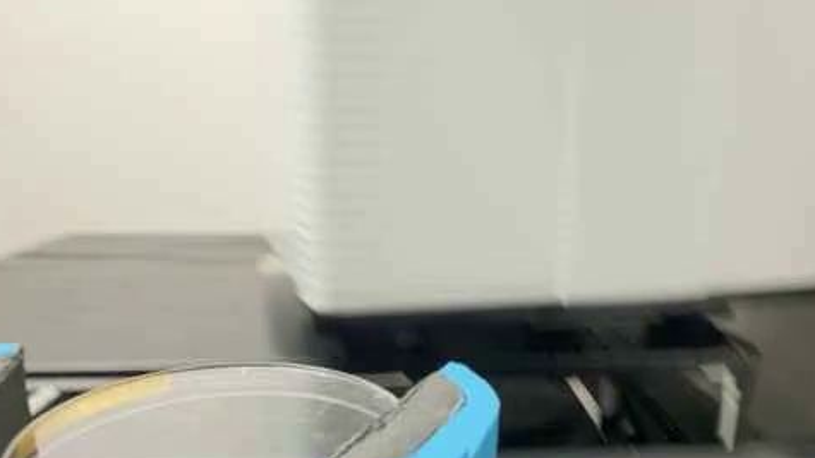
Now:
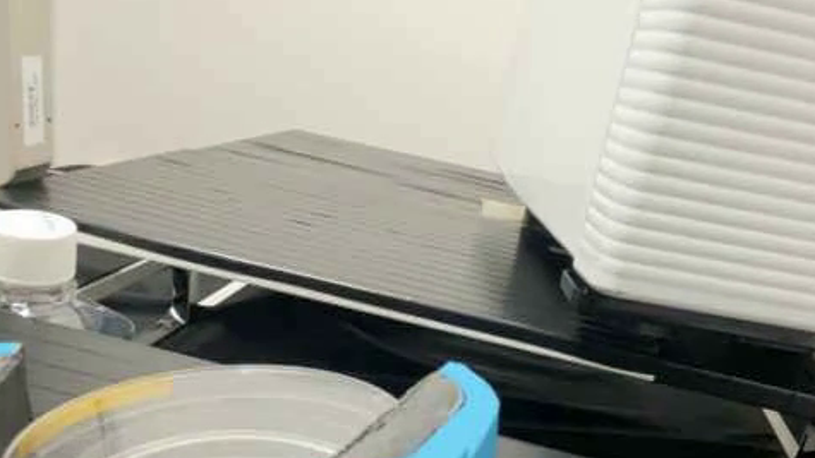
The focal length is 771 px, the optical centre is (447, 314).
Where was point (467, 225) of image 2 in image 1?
[249, 282]
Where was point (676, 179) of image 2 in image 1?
[360, 201]
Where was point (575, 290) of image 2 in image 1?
[314, 319]
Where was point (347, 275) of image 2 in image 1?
[108, 359]
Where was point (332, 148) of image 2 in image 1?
[113, 242]
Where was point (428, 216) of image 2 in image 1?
[207, 286]
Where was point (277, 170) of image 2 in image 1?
[47, 276]
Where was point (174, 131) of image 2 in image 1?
out of view
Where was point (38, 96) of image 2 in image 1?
out of view
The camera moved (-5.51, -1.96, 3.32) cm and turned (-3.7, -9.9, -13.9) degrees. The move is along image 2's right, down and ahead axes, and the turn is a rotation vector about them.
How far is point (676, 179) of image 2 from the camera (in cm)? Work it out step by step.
In image 1: (360, 201)
Lens distortion: small
Without the rotation = (360, 201) rotated by (3.7, 9.9, 13.9) degrees = (528, 148)
Shift in x = 528 - 676 = -148 px
Pixels from centre = 528 - 447 = 81 px
Depth = (focal length × move right - pixels from centre × move ahead) / shift = (771 × (-5.51) - 81 × 3.32) / (-148) = (-4248.21 - 268.92) / (-148) = -4517.13 / (-148) = 30.5 cm
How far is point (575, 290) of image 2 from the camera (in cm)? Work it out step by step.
In image 1: (314, 319)
Lens distortion: small
Without the rotation = (314, 319) rotated by (3.7, 9.9, 13.9) degrees = (456, 254)
Shift in x = 456 - 575 = -119 px
Pixels from centre = 456 - 447 = 9 px
Depth = (focal length × move right - pixels from centre × move ahead) / shift = (771 × (-5.51) - 9 × 3.32) / (-119) = (-4248.21 - 29.88) / (-119) = -4278.09 / (-119) = 36.0 cm
